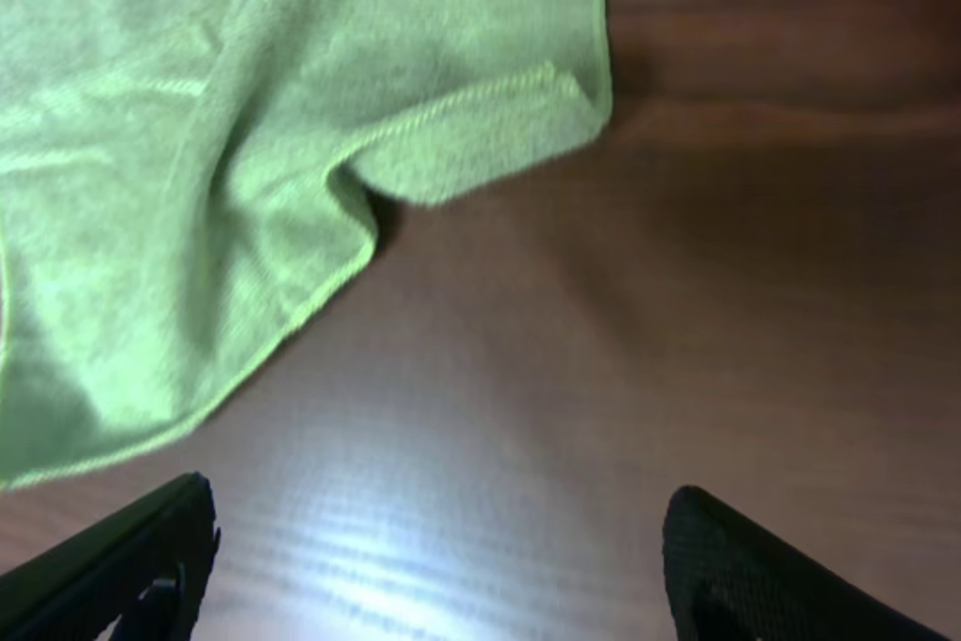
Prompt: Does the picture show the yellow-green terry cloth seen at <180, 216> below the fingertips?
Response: No.

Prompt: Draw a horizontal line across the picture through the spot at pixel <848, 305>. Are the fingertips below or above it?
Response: In the picture, the fingertips are below the spot at pixel <848, 305>.

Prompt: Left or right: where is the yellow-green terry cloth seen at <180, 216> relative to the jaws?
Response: Left for the yellow-green terry cloth seen at <180, 216>.

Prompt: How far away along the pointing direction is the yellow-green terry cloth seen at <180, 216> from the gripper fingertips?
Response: The yellow-green terry cloth seen at <180, 216>: 4.7 inches.

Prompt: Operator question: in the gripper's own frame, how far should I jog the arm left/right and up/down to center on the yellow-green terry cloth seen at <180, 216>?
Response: Move 3.5 inches left and 0.8 inches up.

